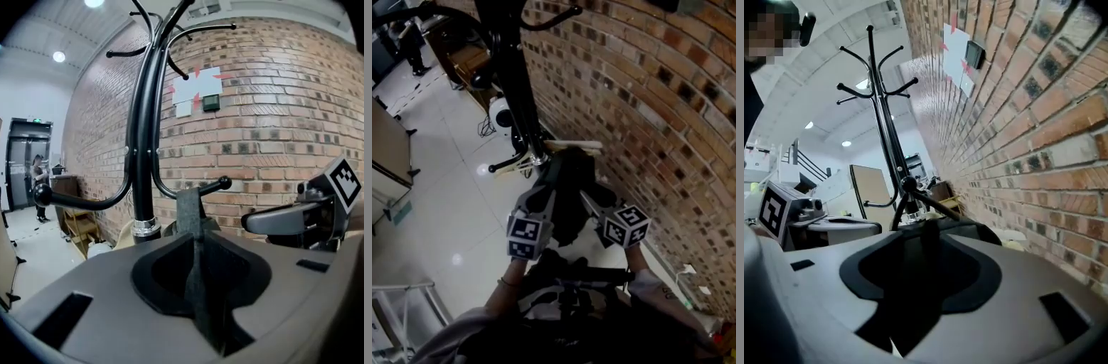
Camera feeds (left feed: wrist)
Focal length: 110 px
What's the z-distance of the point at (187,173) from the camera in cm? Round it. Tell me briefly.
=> Depth: 55 centimeters.
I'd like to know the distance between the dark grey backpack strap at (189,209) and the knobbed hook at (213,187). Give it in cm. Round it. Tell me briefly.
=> I get 5 centimeters.
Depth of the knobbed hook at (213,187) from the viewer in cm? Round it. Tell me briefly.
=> Approximately 15 centimeters.
